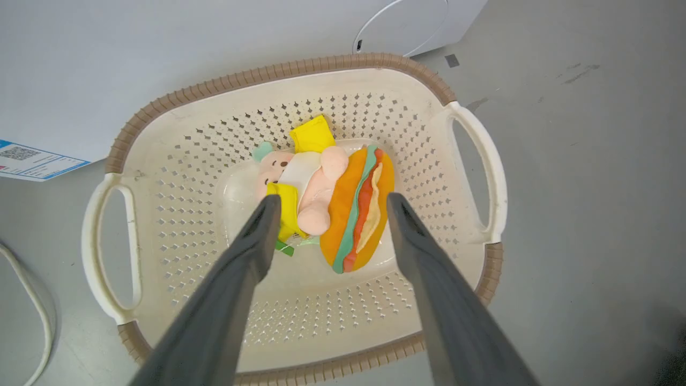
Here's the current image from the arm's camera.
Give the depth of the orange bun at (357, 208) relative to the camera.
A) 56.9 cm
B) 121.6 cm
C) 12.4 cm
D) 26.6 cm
D
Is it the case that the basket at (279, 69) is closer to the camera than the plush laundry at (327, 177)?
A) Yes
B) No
A
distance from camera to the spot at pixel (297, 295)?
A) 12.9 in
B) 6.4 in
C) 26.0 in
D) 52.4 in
A
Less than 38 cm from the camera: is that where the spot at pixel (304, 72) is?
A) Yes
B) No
A
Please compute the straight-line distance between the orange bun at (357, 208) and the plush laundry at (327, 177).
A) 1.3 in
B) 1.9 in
B
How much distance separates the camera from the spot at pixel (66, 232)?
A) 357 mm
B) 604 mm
A
